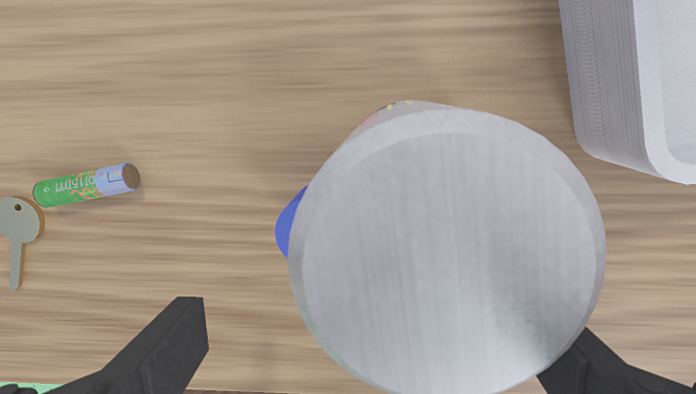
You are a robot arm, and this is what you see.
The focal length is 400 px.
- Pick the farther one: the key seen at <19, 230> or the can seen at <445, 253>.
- the key
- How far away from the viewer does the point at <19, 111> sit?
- 21 cm
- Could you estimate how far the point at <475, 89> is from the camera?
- 19 cm
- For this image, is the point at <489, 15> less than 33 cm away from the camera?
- yes
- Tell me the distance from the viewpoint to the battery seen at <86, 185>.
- 20 cm
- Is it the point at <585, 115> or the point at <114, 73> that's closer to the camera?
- the point at <585, 115>
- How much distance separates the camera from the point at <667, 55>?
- 17 cm
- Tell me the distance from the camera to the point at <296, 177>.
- 20 cm
